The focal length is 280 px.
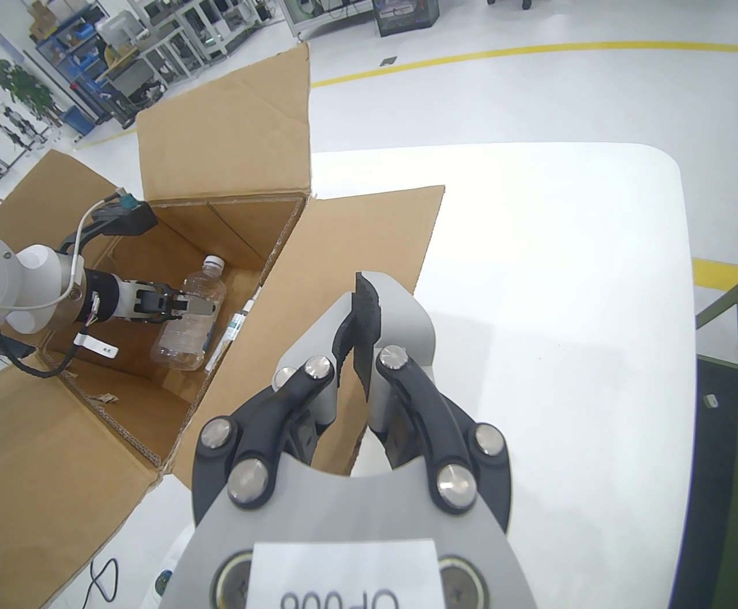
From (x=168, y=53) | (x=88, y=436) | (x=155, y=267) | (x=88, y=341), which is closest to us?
(x=88, y=436)

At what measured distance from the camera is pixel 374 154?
1.651ft

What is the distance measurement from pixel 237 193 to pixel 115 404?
23.8 centimetres

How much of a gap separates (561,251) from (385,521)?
0.349 m

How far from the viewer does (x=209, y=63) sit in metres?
3.946

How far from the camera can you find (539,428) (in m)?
0.236

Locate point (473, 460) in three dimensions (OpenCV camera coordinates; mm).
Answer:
(28, 40, 64)

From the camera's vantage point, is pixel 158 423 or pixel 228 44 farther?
pixel 228 44

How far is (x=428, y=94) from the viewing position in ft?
5.409

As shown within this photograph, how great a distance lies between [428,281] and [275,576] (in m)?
0.324

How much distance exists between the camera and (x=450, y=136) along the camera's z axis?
4.601ft

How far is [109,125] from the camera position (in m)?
4.181

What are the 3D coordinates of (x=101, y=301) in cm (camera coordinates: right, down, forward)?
(-25.8, 0.6, 27.1)

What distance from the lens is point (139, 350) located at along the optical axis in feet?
1.319

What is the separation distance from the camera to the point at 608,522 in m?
0.188

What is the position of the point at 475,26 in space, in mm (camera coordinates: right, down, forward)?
(886, -1988, 1882)

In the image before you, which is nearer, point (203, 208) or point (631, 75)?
point (203, 208)

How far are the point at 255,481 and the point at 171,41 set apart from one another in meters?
5.727

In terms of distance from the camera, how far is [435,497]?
55 mm

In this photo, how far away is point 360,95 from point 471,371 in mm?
2226

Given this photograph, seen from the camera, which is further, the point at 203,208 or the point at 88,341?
the point at 203,208

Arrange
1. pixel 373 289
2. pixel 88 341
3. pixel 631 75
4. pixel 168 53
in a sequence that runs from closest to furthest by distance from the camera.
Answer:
pixel 373 289 → pixel 88 341 → pixel 631 75 → pixel 168 53

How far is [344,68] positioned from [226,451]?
9.540ft
